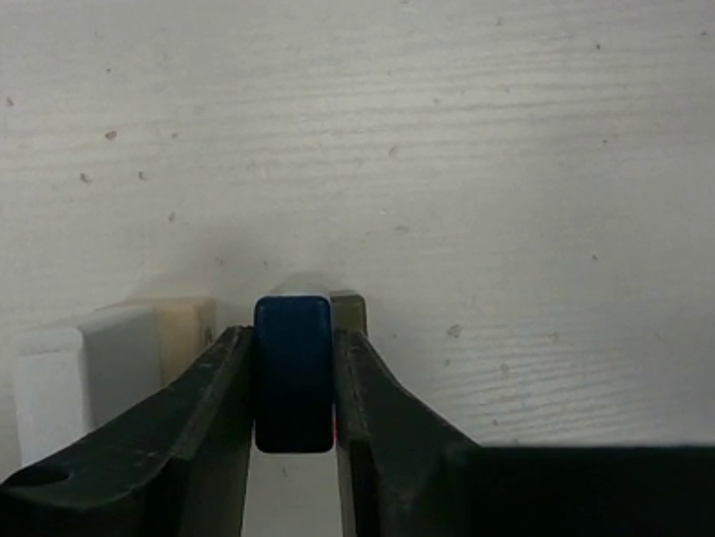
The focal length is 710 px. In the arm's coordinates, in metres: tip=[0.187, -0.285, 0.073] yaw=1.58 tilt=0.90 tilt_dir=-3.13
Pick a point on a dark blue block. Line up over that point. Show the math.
Dark blue block: at (294, 377)
Where the gripper would land: (286, 380)
Error right in the picture ≈ 0.002 m
Error up in the picture ≈ 0.001 m
Picture right, in the arm's axes = (cos(yaw), sin(yaw)) = (cos(1.58), sin(1.58)) = (-0.009, 1.000)
Picture up, in the arm's axes = (-sin(yaw), cos(yaw)) = (-1.000, -0.009)
Move = error right × picture right + error up × picture up = 0.002 × (-0.009, 1.000) + 0.001 × (-1.000, -0.009) = (-0.001, 0.002) m
Goal = tip + move = (0.187, -0.285) + (-0.001, 0.002) = (0.186, -0.283) m
Distance to move = √((-0.001)² + 0.002²) = 0.002 m
Already lined up (within 0.02 m)? 0.002 < 0.02, so yes
